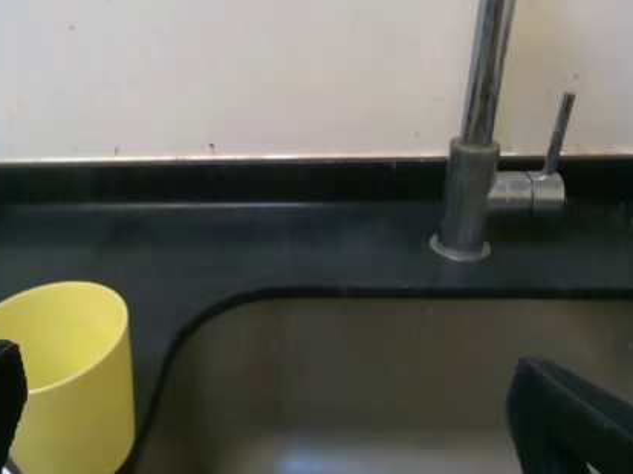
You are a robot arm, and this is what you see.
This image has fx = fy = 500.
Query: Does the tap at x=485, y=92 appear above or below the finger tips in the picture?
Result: above
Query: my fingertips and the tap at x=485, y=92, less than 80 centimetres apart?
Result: yes
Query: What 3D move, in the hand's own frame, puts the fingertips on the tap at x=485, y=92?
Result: right by 14.8 centimetres, down by 2.5 centimetres, forward by 28.2 centimetres
